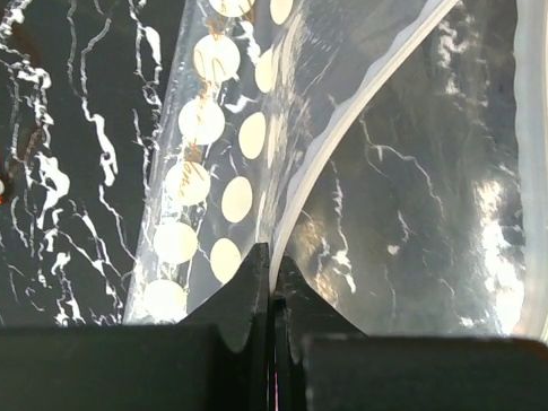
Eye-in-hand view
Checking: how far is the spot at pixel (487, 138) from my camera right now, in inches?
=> around 9 in
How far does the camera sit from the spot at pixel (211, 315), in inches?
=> around 3 in
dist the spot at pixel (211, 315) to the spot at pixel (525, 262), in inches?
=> around 8 in
